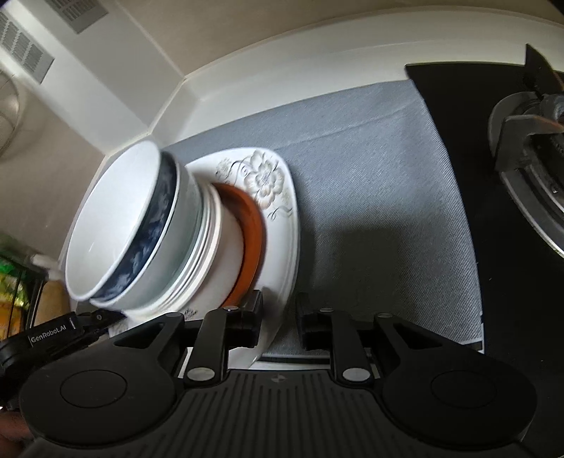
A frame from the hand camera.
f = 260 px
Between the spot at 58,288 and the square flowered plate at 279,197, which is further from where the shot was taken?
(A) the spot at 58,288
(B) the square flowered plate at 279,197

(A)

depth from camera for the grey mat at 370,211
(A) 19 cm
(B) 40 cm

(A)

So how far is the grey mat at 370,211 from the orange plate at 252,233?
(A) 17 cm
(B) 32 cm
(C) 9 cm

(C)

